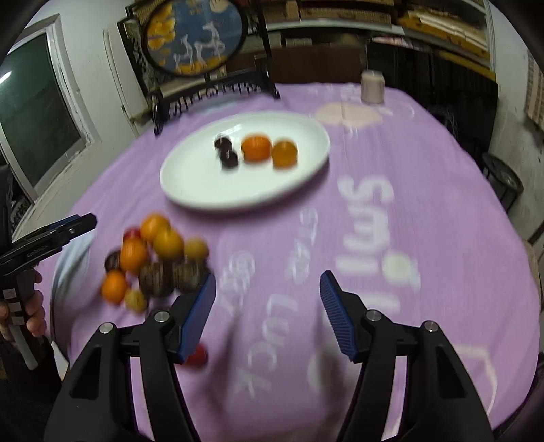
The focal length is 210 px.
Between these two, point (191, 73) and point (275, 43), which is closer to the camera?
point (191, 73)

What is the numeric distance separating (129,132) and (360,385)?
1.70 metres

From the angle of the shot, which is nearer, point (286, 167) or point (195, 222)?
point (195, 222)

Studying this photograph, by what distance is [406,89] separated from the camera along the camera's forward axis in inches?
71.16

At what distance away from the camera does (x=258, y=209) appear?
24.6 centimetres

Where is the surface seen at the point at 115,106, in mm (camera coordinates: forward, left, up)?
(989, 1069, 799)

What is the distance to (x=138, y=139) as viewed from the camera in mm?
545

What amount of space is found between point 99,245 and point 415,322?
402 mm

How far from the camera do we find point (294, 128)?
335 millimetres

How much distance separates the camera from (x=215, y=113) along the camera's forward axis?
20.93 inches

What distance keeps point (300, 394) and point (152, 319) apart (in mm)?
119

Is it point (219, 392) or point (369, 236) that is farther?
point (369, 236)

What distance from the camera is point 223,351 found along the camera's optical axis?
14.5 cm

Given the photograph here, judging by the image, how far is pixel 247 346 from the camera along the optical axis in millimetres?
146

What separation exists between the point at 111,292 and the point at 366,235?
0.28 m

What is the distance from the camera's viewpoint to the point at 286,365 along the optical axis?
0.13 m

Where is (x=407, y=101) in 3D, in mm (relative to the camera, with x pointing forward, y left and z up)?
(437, -407, 355)
